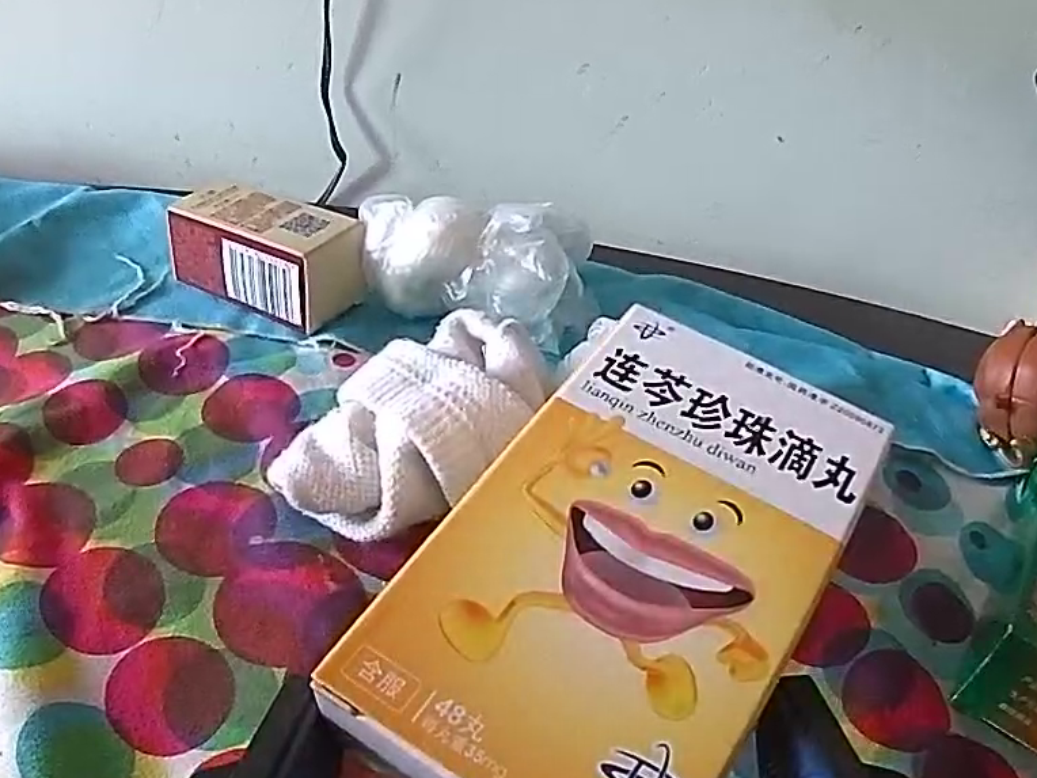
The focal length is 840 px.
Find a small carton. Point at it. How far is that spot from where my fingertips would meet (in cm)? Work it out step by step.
Where the fingertips would meet: at (554, 702), depth: about 12.9 cm
Small carton: at (569, 660), depth: about 10.3 cm
Ahead = object depth - fingertip depth = 10.3 - 12.9 = -2.6 cm
Right of the fingertips: about 0.2 cm
Down from the fingertips: about -1.3 cm
Total distance = sqrt(ahead^2 + right^2 + down^2) = sqrt((-2.6)^2 + 0.2^2 + (-1.3)^2) = 2.9 cm
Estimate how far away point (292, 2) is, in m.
0.267
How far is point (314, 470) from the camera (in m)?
0.175
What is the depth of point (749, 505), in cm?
11.7
